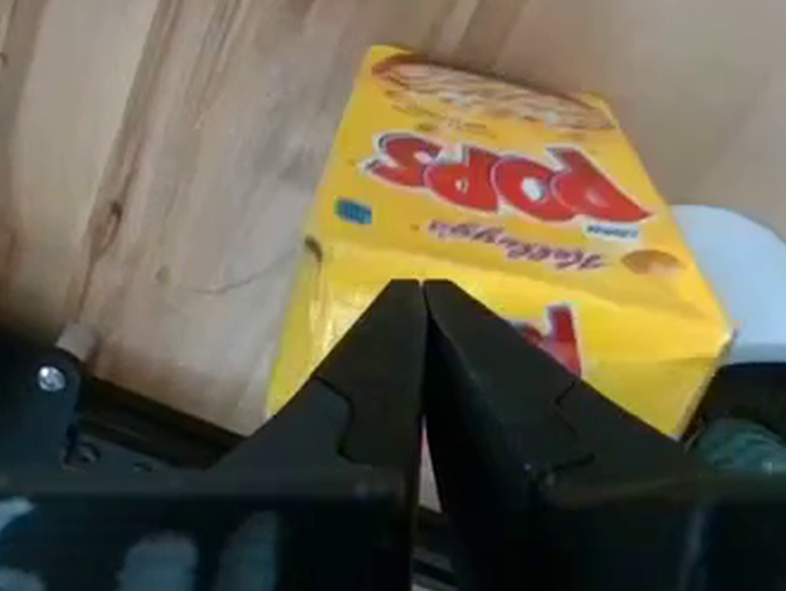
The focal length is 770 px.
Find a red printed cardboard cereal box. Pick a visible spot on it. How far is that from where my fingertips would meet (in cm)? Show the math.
Where the fingertips would meet: at (428, 317), depth ≈ 11.0 cm
Red printed cardboard cereal box: at (487, 191), depth ≈ 15.7 cm
Ahead = object depth − fingertip depth = 15.7 − 11.0 = 4.7 cm
Right of the fingertips ≈ 1.6 cm
Down from the fingertips ≈ -1.7 cm
Straight-line distance = √(ahead² + right² + down²) = √(4.7² + 1.6² + (-1.7)²) = 5.2 cm
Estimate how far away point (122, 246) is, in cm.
26.8
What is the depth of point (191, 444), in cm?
28.6
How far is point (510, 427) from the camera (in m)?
0.066
